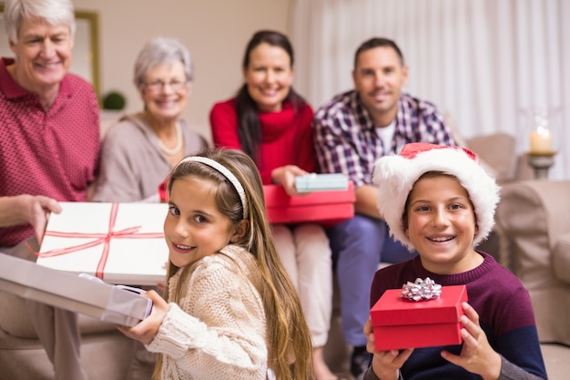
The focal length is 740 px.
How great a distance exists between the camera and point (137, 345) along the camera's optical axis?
2381 mm

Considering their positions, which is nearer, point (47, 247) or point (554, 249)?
point (47, 247)

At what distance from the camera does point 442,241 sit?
4.75 feet

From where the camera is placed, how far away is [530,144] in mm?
3328

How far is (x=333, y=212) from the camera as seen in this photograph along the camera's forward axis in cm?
253

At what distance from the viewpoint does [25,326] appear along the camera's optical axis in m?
2.29

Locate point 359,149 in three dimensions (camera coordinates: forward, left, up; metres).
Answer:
(2.80, -0.28, 0.15)

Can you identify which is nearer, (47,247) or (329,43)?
(47,247)

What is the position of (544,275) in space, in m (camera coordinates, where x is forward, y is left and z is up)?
(2.71, -0.95, -0.31)

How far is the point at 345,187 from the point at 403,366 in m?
1.08

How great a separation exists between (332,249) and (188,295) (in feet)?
4.31

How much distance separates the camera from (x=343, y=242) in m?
2.61

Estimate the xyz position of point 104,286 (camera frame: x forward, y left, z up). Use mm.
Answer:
(1071, 262, -140)

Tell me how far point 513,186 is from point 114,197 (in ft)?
4.93

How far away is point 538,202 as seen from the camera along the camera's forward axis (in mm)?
2734

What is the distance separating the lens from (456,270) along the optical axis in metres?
1.48

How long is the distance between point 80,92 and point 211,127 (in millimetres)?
557

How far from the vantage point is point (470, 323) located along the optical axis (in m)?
1.25

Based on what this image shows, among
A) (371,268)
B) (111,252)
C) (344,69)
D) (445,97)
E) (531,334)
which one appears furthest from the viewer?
(344,69)

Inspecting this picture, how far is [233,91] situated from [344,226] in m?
3.23

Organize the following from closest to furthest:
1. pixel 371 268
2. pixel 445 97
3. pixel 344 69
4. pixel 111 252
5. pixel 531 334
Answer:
1. pixel 531 334
2. pixel 111 252
3. pixel 371 268
4. pixel 445 97
5. pixel 344 69

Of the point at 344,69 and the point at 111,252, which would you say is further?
the point at 344,69

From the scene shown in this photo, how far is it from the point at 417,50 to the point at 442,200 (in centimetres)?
334
